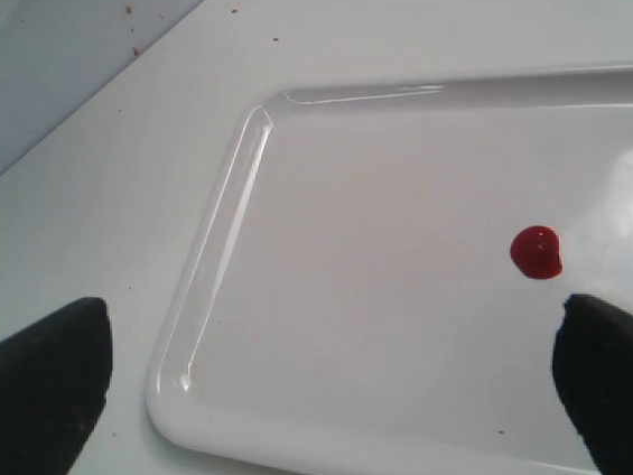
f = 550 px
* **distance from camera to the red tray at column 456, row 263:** red tray not visible
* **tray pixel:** column 214, row 269
